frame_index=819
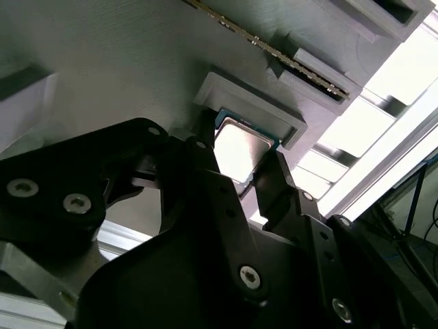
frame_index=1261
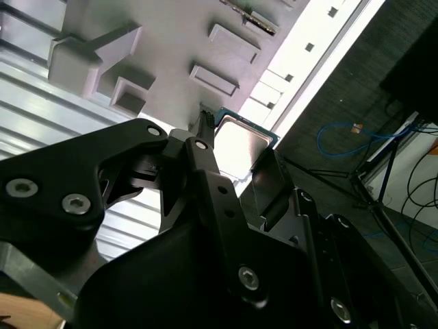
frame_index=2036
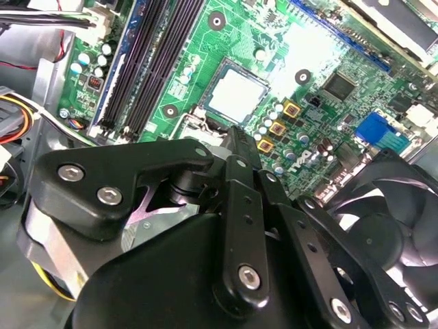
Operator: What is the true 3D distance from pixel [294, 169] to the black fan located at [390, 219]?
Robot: About 10.2 centimeters.
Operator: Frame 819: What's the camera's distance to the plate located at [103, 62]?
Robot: About 13.4 centimeters.
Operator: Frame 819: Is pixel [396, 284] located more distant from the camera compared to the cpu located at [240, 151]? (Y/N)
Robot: N.
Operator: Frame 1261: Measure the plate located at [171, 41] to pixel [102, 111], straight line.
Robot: About 13.3 centimeters.
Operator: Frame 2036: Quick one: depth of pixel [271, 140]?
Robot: About 23.0 centimeters.
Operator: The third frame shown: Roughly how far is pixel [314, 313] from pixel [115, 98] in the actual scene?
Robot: About 19.3 centimeters.
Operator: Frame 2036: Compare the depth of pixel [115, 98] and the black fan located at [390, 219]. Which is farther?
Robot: Pixel [115, 98].
